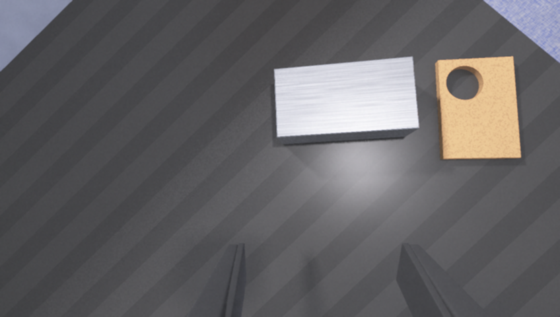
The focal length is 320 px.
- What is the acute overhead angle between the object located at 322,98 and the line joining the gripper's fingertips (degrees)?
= 2
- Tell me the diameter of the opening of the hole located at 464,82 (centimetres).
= 3.4
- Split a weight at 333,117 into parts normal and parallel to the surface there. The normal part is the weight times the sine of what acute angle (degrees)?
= 90
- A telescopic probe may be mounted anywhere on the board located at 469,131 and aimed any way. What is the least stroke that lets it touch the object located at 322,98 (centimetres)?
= 3.1
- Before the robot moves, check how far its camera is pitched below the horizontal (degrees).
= 81
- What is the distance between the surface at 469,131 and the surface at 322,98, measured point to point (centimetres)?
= 14.5
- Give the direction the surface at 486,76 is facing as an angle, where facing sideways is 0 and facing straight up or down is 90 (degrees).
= 89
